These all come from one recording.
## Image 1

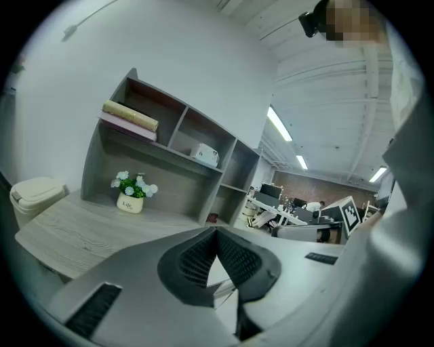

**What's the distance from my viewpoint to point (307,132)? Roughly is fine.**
206 cm

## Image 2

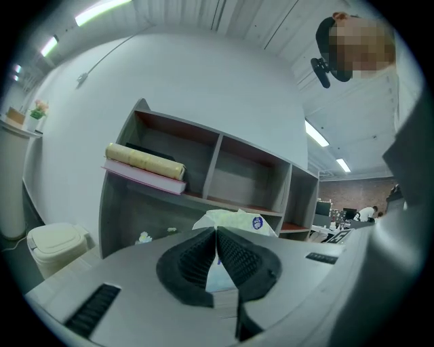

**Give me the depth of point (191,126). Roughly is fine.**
30 cm

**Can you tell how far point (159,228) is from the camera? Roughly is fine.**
35 cm

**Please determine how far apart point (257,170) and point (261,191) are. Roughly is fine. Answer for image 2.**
10 cm

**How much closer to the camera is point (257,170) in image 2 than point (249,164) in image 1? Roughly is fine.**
28 cm

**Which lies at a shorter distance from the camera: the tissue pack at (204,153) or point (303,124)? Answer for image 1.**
the tissue pack at (204,153)

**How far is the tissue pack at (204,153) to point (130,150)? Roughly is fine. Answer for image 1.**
38 cm

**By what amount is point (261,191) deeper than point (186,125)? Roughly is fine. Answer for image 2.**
17 cm

